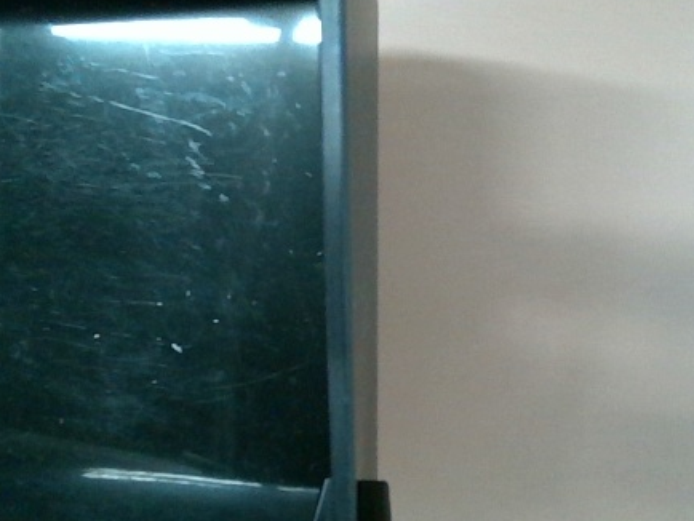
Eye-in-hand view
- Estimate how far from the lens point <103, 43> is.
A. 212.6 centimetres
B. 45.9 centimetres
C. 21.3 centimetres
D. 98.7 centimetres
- C. 21.3 centimetres
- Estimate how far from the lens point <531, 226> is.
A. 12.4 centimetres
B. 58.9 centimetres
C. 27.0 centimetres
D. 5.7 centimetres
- C. 27.0 centimetres
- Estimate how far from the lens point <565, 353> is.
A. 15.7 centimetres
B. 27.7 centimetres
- B. 27.7 centimetres
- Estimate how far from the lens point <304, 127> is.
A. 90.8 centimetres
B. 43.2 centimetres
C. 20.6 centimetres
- C. 20.6 centimetres
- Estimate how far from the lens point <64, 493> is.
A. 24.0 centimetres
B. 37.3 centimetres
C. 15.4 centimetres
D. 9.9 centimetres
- A. 24.0 centimetres
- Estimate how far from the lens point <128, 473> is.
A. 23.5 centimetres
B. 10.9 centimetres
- A. 23.5 centimetres
